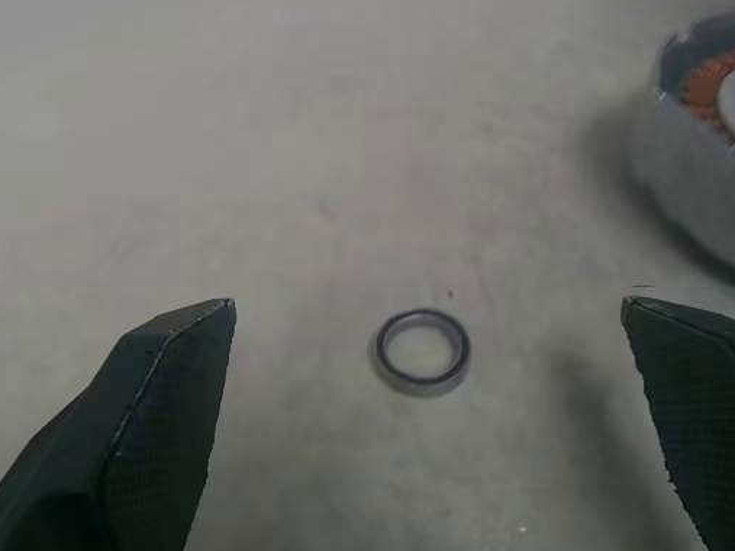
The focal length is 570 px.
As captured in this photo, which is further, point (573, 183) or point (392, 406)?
point (573, 183)

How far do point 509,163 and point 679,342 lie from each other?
2.60 inches

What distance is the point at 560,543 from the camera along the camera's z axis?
8.2cm

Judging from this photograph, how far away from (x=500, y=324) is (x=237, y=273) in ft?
0.18

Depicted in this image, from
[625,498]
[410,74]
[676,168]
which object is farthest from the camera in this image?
[410,74]

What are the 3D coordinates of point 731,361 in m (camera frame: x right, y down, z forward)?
(0.046, 0.011, 0.072)

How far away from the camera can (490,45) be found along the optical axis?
6.78 inches

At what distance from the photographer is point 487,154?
139mm

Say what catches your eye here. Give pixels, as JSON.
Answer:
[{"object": "tiny loose ring", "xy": [422, 348]}]

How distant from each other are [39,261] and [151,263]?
0.03m

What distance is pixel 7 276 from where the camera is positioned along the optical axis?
0.12 metres

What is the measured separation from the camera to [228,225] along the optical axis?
12.9cm

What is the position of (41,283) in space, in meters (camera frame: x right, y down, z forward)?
(-0.070, 0.002, 0.121)

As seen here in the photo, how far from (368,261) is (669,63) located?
0.08 meters

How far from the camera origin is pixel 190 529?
0.247ft

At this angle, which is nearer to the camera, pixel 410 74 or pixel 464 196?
pixel 464 196

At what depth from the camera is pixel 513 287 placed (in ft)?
0.38

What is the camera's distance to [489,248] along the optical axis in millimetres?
121
